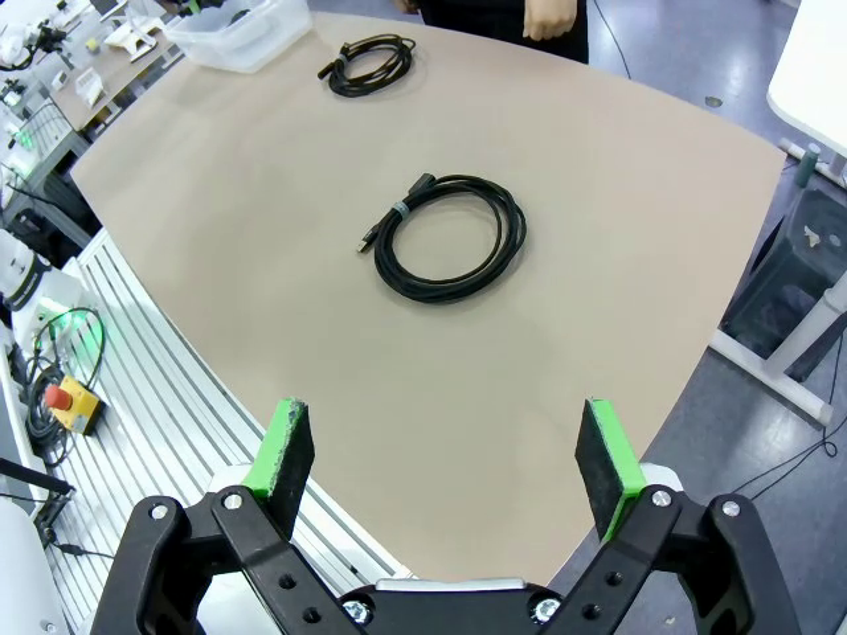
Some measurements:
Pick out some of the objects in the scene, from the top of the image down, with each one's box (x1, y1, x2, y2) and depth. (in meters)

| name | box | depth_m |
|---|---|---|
| clear plastic bin | [164, 0, 312, 73] | 0.674 |
| coiled black cable | [318, 34, 416, 98] | 0.631 |
| coiled black cable | [359, 175, 527, 303] | 0.450 |
| coiled black cable | [25, 307, 106, 467] | 0.680 |
| yellow emergency stop box | [50, 376, 102, 434] | 0.650 |

